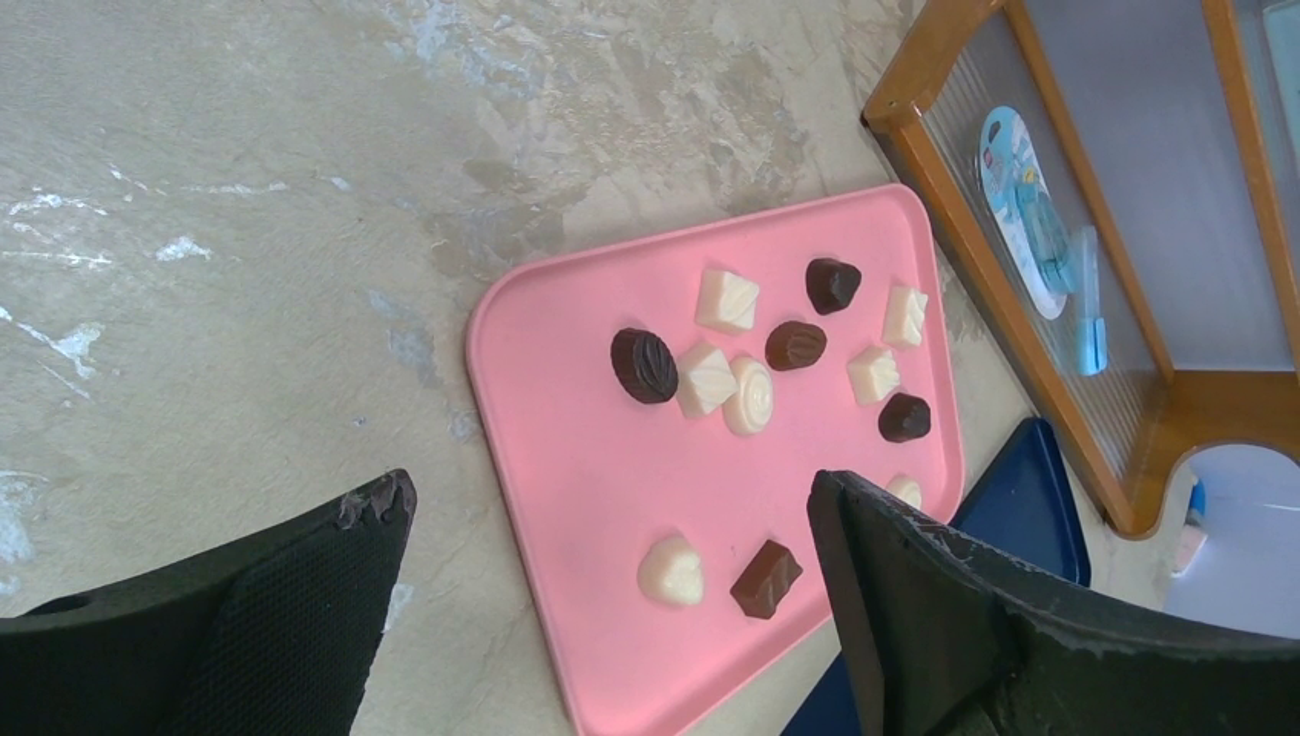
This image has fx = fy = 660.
line length the chocolate located at x=638, y=351 to the pink tray located at x=624, y=474 (cm)	5.5
sensor-to-pink tray distance (cm)	29.1
the chocolate located at x=638, y=351 - width (cm)	2.5
distance from camera to the chocolate located at x=638, y=351 (cm)	28.1
longest extent of the chocolate located at x=638, y=351 (cm)	3.6
